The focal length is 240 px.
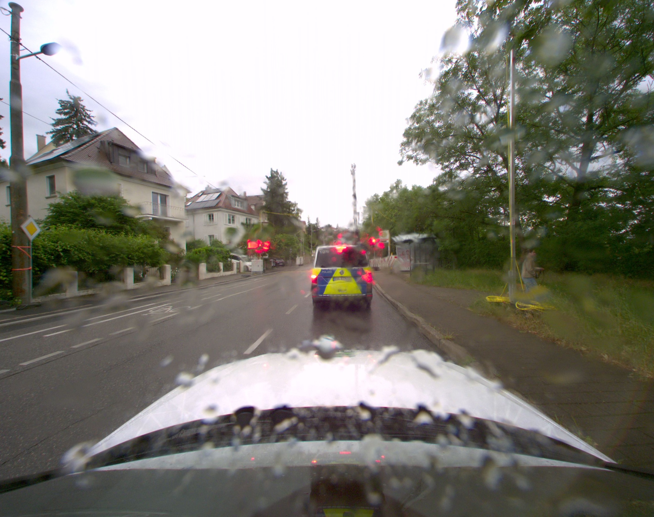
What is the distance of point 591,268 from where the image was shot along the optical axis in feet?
35.1

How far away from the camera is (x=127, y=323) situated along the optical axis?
5855 mm

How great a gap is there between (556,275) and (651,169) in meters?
4.65

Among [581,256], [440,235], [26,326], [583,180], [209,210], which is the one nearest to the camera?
[26,326]

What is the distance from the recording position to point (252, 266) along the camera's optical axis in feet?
88.6

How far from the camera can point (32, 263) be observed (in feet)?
26.4

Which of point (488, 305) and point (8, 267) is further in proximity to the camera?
point (8, 267)

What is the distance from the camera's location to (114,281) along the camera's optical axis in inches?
455

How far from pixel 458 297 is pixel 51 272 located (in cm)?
1480

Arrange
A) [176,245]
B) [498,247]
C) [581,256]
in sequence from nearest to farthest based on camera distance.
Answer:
[581,256], [498,247], [176,245]

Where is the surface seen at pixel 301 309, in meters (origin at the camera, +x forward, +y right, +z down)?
(7.06, -0.88, 1.50)

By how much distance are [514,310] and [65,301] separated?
44.9ft

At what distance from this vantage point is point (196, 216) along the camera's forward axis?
1405 inches

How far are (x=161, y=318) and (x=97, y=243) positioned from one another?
22.8 feet

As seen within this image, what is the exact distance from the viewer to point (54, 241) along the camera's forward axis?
897cm

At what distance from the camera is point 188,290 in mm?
12153

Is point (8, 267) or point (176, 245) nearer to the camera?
point (8, 267)

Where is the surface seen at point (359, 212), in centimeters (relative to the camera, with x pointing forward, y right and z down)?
(5790, 663, -1043)

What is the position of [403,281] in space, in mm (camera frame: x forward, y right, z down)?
(13461, 3926, 1335)

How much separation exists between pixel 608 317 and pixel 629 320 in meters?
0.49

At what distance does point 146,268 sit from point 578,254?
21.6m

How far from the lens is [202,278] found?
57.7ft

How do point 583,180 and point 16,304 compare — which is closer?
point 16,304
